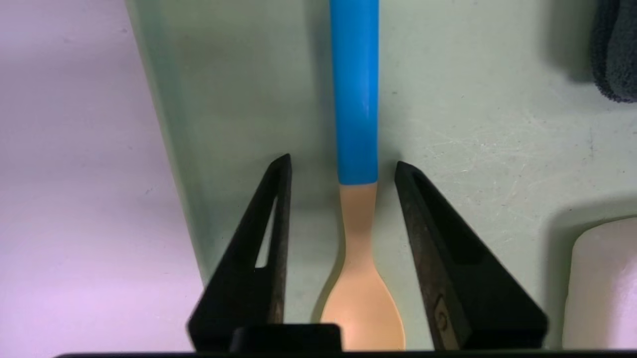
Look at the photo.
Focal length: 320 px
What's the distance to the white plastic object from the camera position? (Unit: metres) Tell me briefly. The camera sees the white plastic object at a depth of 0.125 meters.
